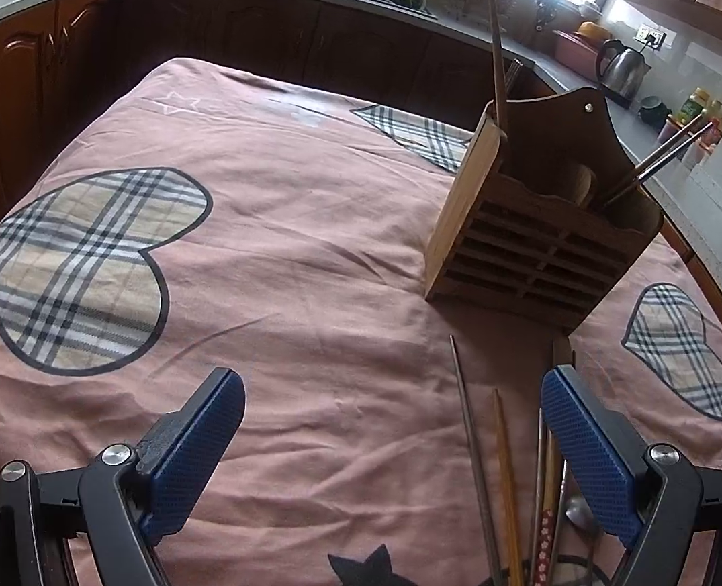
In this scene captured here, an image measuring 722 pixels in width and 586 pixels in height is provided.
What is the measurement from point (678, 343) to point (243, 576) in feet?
1.501

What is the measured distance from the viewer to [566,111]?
0.829 ft

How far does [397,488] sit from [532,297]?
0.597 ft

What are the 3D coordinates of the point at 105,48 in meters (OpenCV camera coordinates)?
(-0.872, -0.779, 1.006)

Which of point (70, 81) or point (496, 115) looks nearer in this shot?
point (496, 115)

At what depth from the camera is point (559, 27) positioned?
4.491ft

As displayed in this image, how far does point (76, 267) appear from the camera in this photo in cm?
23.1

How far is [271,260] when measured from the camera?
0.950 feet

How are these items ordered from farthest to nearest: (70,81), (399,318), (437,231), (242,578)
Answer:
(70,81) > (437,231) > (399,318) > (242,578)

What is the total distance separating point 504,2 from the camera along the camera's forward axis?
1.264m

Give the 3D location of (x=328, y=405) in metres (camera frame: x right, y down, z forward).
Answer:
(-0.019, 0.063, 0.229)

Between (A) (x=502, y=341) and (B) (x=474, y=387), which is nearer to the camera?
(B) (x=474, y=387)

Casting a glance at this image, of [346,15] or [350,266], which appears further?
[346,15]

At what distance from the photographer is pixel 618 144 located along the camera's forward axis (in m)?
0.262

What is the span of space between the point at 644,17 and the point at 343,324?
1935mm

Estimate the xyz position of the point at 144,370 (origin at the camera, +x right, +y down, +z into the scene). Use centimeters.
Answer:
(-12.0, 4.5, 20.6)

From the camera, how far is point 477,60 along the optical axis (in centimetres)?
113.2

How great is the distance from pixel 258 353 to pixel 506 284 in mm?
182

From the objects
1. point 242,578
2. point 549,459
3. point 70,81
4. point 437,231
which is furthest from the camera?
point 70,81

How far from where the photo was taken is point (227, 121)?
1.338ft

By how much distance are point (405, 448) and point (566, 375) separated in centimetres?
14.1

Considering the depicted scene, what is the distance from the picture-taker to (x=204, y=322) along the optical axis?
0.239 metres

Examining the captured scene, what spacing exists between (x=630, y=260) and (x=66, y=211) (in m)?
0.434
